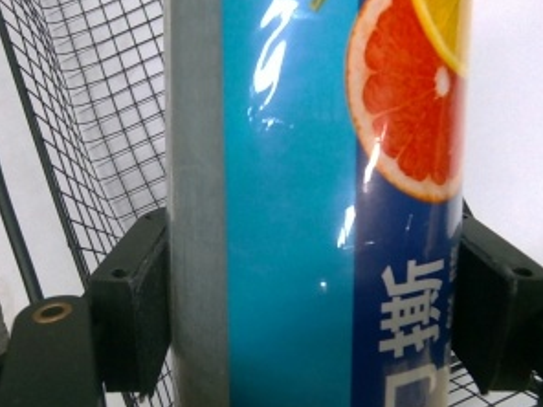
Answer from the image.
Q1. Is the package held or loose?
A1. Held

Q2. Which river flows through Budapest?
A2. The Danube flows through Budapest.

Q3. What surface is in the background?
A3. The background is a plain white surface with black wire mesh on it.

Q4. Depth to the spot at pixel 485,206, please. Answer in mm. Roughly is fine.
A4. 232

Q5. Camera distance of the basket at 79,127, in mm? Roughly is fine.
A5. 246

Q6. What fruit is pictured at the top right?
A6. A cut grapefruit or red orange

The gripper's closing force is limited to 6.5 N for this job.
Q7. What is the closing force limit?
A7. The closing force limit is 6.5 N.

